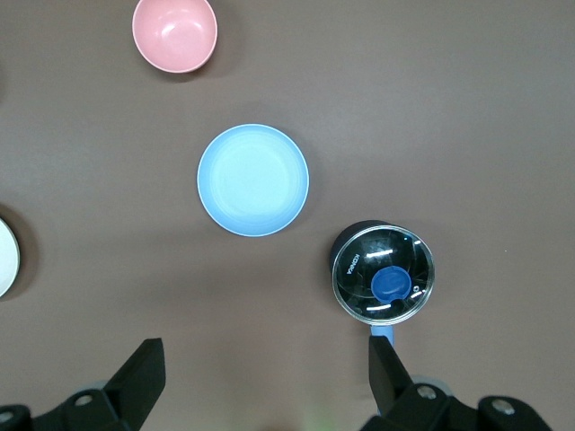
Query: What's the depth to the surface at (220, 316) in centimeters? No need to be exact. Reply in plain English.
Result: Approximately 68 centimetres.
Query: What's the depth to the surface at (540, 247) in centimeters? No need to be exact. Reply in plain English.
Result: Approximately 66 centimetres.
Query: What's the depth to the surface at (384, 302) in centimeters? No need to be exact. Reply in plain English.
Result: Approximately 55 centimetres.
